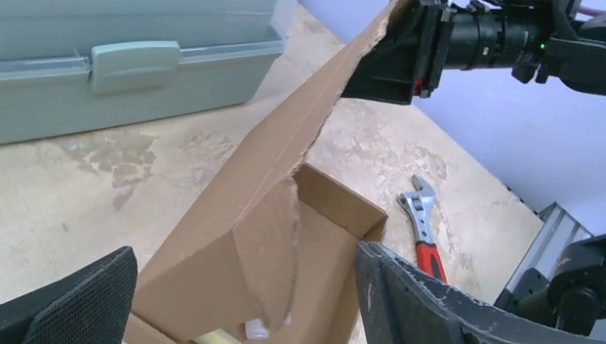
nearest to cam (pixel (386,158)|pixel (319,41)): pixel (386,158)
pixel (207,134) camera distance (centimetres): 55
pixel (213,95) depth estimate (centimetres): 55
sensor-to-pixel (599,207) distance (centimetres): 73
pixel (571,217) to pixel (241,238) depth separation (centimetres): 57
